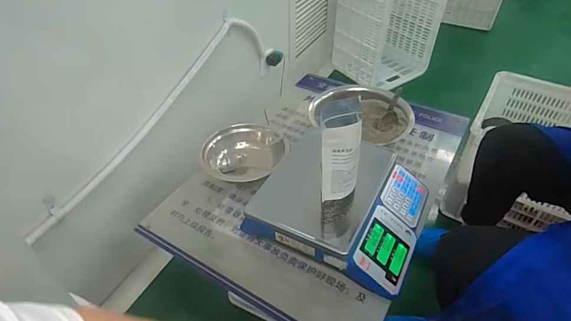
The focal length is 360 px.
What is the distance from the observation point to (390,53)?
2.08m

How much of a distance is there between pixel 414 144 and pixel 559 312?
53.4cm

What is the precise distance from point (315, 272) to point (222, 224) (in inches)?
9.16

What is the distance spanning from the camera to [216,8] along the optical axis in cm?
101.3

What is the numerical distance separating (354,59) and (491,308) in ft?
4.79

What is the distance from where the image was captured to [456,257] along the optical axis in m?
0.66

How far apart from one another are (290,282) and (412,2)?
170.2 cm

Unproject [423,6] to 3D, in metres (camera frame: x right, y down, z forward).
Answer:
(0.701, -0.782, 1.843)

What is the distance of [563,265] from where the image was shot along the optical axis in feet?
1.81

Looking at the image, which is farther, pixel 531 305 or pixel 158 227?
pixel 158 227

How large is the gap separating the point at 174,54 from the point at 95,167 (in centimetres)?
34.3

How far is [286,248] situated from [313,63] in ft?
4.19

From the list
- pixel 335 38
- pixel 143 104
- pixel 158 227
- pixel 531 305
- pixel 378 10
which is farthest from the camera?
pixel 335 38

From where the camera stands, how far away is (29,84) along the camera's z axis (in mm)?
669

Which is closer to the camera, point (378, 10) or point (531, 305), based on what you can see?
point (531, 305)

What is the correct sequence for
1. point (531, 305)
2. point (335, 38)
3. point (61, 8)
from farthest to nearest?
point (335, 38) > point (61, 8) > point (531, 305)

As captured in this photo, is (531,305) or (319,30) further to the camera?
(319,30)

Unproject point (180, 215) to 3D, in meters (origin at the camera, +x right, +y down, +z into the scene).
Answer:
(-0.242, 0.127, 0.835)

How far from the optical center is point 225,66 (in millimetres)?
1233

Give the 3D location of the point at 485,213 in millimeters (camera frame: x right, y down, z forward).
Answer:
(480, 127, 871)

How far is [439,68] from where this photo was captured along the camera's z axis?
2003 mm

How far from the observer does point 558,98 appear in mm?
1263

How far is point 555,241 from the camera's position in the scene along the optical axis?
1.850 ft
